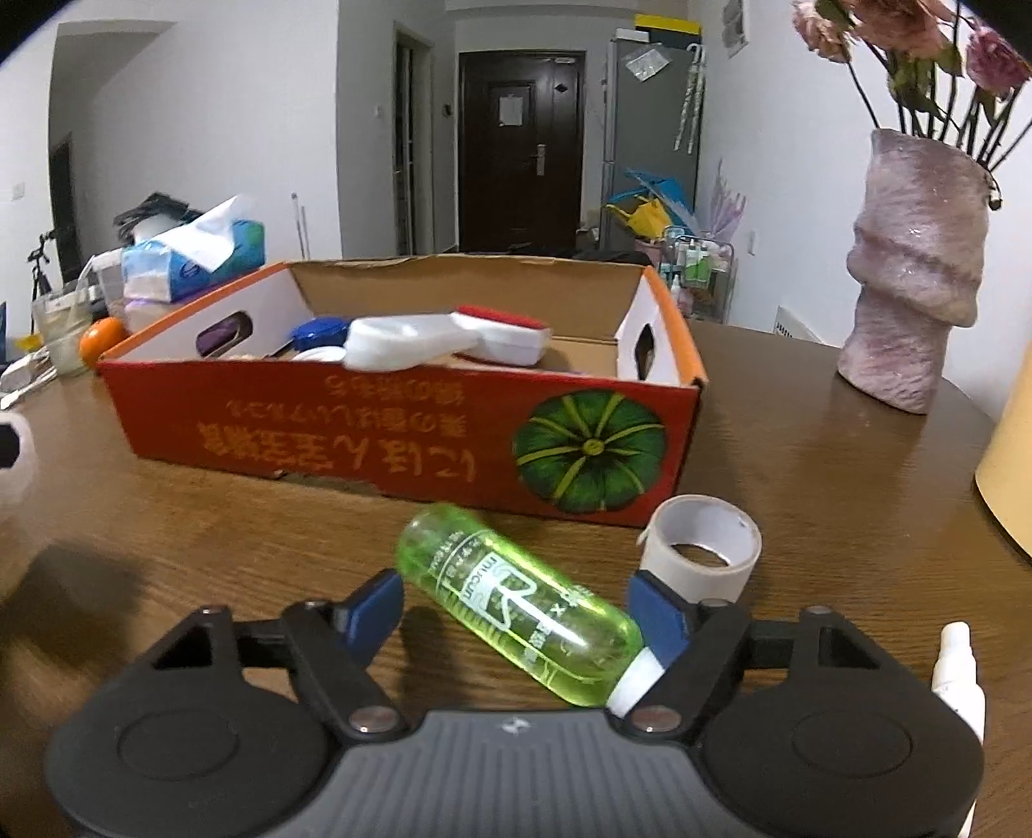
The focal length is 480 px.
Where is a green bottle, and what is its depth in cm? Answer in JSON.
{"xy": [516, 599], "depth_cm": 13.5}
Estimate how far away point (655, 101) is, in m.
2.038
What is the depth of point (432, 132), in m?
3.245
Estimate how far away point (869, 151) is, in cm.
61.9
